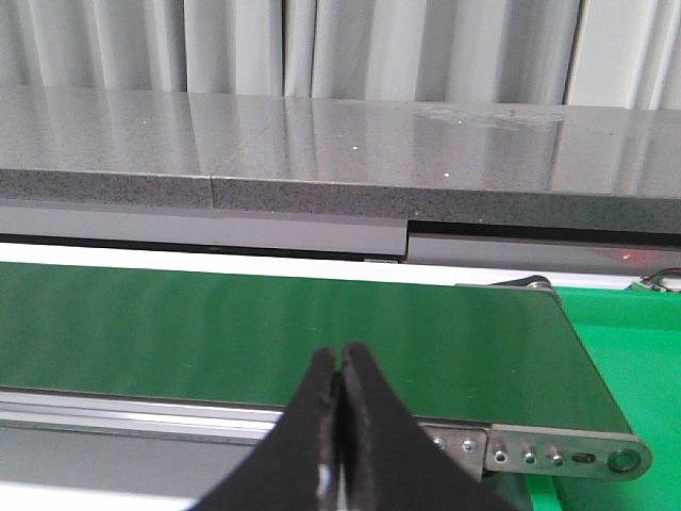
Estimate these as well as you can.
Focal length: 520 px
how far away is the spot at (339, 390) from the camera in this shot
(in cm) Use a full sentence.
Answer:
The estimated depth of the spot at (339, 390) from the camera is 9.2 cm.
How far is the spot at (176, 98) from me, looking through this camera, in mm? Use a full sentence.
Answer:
The distance between the lens and the spot at (176, 98) is 1028 mm.
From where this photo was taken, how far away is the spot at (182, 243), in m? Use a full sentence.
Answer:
The distance between the lens and the spot at (182, 243) is 0.631 m.
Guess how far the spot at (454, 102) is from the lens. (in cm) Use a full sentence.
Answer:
Measured from the camera, the spot at (454, 102) is 111.0 cm away.
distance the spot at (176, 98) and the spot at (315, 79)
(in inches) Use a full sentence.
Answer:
The straight-line distance between the spot at (176, 98) and the spot at (315, 79) is 11.2 in.
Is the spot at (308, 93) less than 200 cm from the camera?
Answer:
yes
